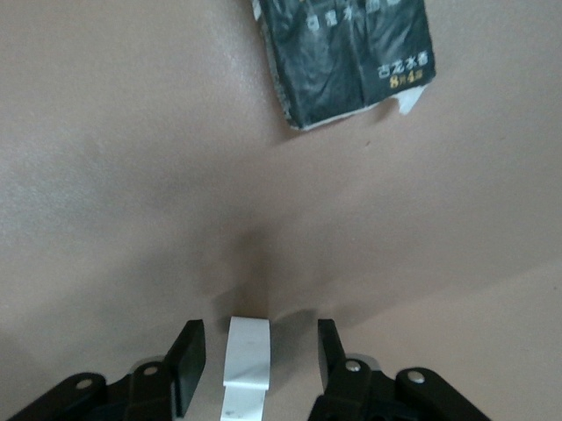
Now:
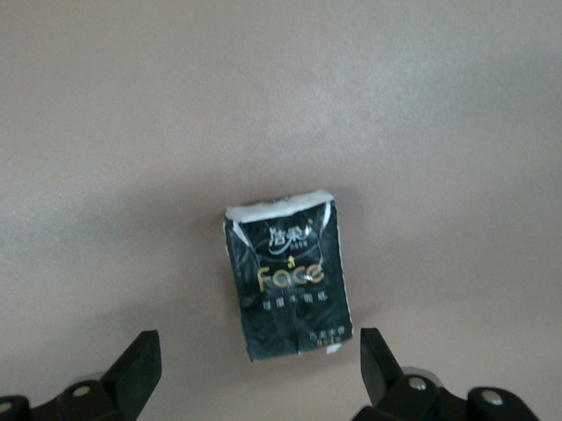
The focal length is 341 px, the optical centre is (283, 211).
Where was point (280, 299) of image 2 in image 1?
[331, 13]
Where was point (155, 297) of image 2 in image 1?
[146, 95]
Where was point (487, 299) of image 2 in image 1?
out of view
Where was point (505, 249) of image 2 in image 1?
out of view
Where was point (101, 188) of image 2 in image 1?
out of view
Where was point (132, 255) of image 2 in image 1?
[98, 33]
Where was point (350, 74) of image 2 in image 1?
out of view
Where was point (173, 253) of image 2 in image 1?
[157, 20]
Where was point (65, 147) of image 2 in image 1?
out of view
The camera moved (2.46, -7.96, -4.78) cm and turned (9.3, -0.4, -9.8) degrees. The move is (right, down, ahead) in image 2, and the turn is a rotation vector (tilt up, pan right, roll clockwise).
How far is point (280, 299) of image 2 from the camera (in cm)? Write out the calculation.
Match in image 1: (331, 13)
Lens distortion: small
With the camera's turn undone = (331, 13) rotated by (-9.3, 0.4, 9.8) degrees = (356, 91)
Parallax in y = 91 − 299 = -208 px
Pixels from centre = 91 − 211 = -120 px
Depth = (focal length × move down − pixels from centre × move ahead) / parallax = (341 × (-7.96) − (-120) × (-4.78)) / (-208) = (-2714.36 − 573.6) / (-208) = -3287.96 / (-208) = 15.8 cm
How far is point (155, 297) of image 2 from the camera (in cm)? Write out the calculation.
Match in image 1: (146, 95)
Lens distortion: small
With the camera's turn undone = (146, 95) rotated by (-9.3, 0.4, 9.8) degrees = (171, 134)
Parallax in y = 134 − 297 = -163 px
Pixels from centre = 134 − 211 = -77 px
Depth = (focal length × move down − pixels from centre × move ahead) / parallax = (341 × (-7.96) − (-77) × (-4.78)) / (-163) = (-2714.36 − 368.06) / (-163) = -3082.42 / (-163) = 18.9 cm
